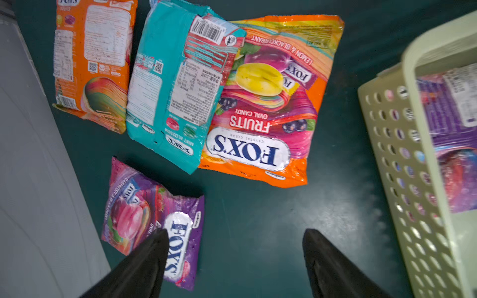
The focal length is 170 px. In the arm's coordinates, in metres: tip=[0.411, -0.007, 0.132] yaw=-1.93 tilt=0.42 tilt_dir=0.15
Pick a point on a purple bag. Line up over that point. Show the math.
Purple bag: pixel (143, 208)
Where the gripper would land: (255, 178)
Error right in the picture ≈ -0.148 m
Error up in the picture ≈ -0.042 m
Picture right, in the arm's axes = (cos(yaw), sin(yaw)) = (cos(-1.93), sin(-1.93)) = (-0.352, -0.936)
Picture up, in the arm's axes = (-sin(yaw), cos(yaw)) = (0.936, -0.352)
Move = error right × picture right + error up × picture up = -0.148 × (-0.352, -0.936) + (-0.042) × (0.936, -0.352) = (0.013, 0.153) m
New position = tip + move = (0.411, -0.007) + (0.013, 0.153) = (0.424, 0.146) m
Length of the move = √(0.013² + 0.153²) = 0.154 m
Lined up to begin with (within 0.02 m)? 0.154 ≥ 0.02, so no
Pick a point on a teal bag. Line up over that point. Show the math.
Teal bag: pixel (191, 44)
Where the gripper would land: (255, 178)
Error right in the picture ≈ -0.066 m
Error up in the picture ≈ 0.141 m
Picture right, in the arm's axes = (cos(yaw), sin(yaw)) = (cos(-1.93), sin(-1.93)) = (-0.352, -0.936)
Picture up, in the arm's axes = (-sin(yaw), cos(yaw)) = (0.936, -0.352)
Move = error right × picture right + error up × picture up = -0.066 × (-0.352, -0.936) + 0.141 × (0.936, -0.352) = (0.155, 0.012) m
New position = tip + move = (0.411, -0.007) + (0.155, 0.012) = (0.566, 0.005) m
Length of the move = √(0.155² + 0.012²) = 0.155 m
Lined up to begin with (within 0.02 m)? 0.155 ≥ 0.02, so no
